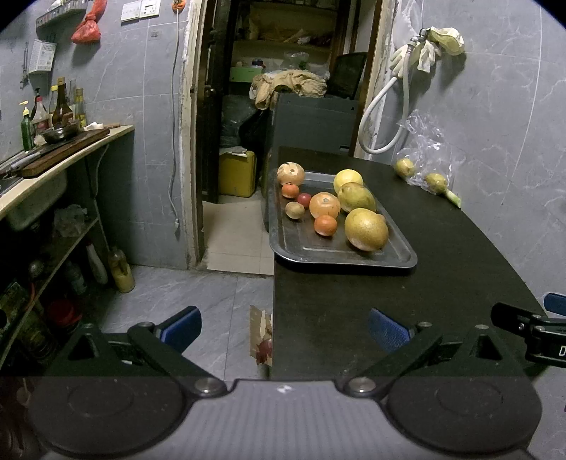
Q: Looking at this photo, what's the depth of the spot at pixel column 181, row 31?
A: About 0.67 m from the camera.
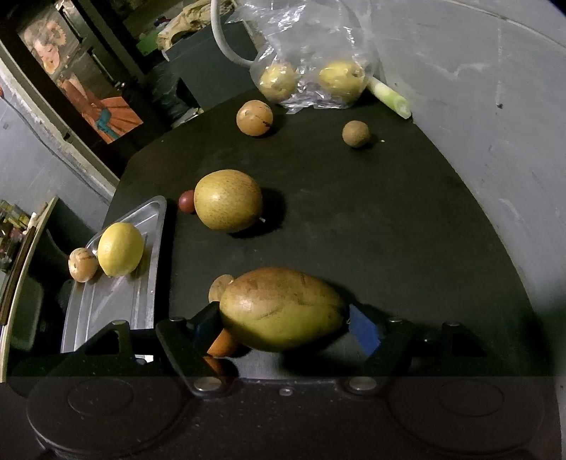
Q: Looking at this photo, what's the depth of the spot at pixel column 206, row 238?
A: About 0.25 m from the camera.
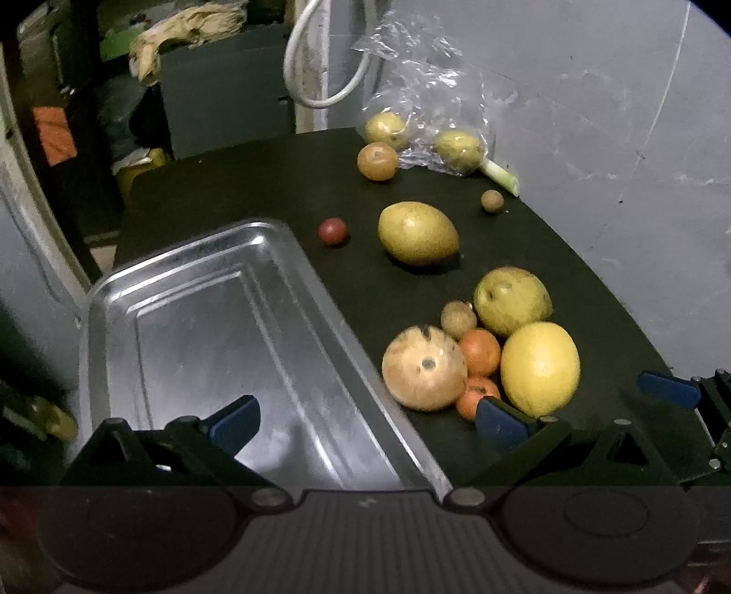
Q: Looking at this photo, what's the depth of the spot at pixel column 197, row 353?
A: About 0.22 m from the camera.
